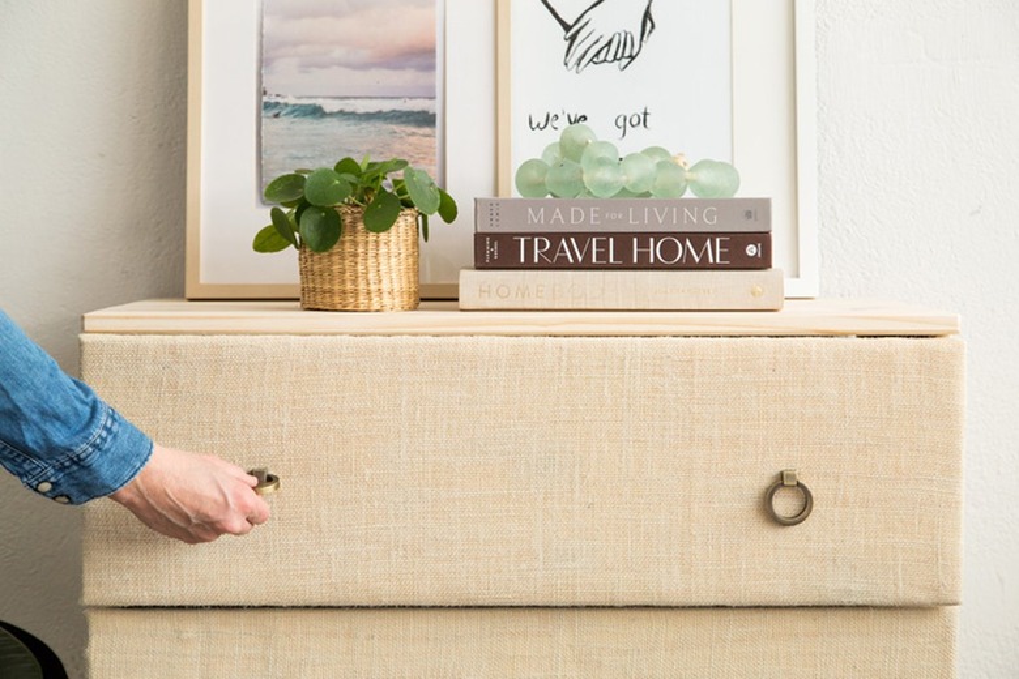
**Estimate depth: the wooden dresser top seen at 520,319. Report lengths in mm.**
It's roughly 1283mm from the lens.

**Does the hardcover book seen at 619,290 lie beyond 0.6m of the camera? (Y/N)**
Y

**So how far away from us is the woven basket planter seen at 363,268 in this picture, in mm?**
Maybe 1338mm.

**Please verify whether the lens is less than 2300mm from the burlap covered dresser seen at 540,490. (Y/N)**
Y

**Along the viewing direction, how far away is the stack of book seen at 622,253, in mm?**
The depth is 1335mm.

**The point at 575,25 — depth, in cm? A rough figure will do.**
155cm from the camera.

